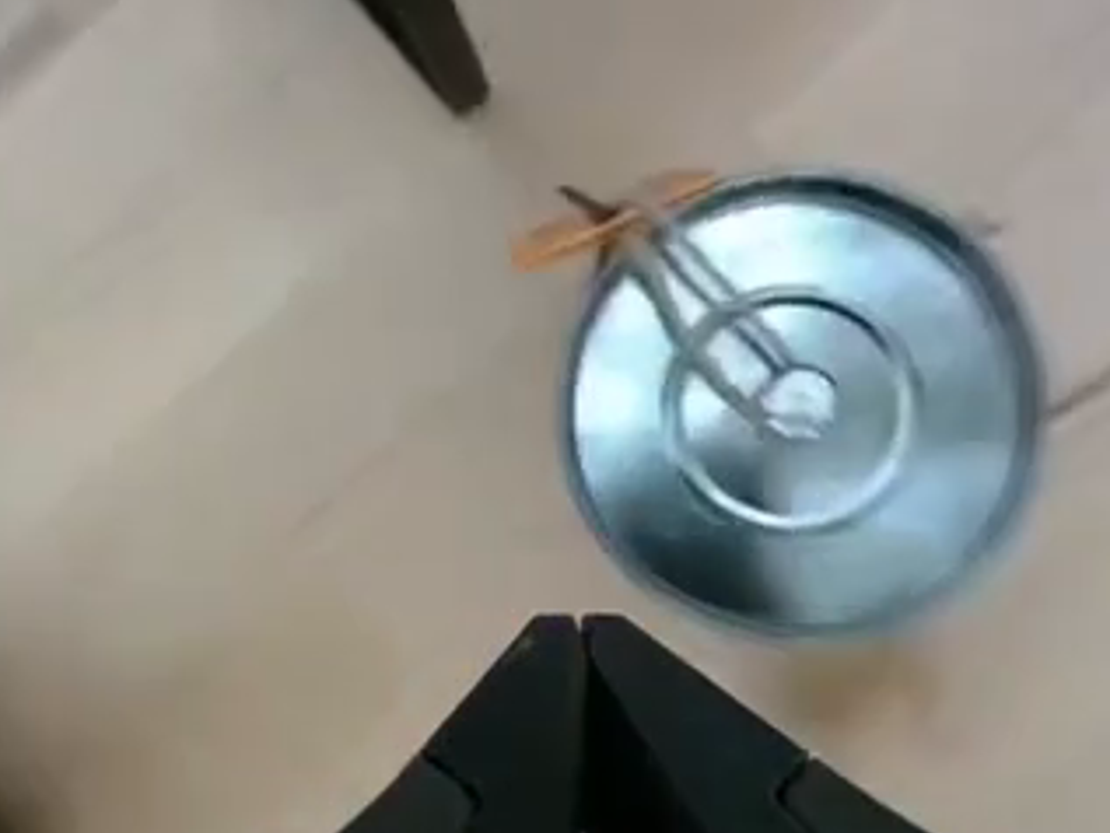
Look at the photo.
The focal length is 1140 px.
Determine whether the silver tin is wider than 20 cm.
[A] No [B] Yes

[A]

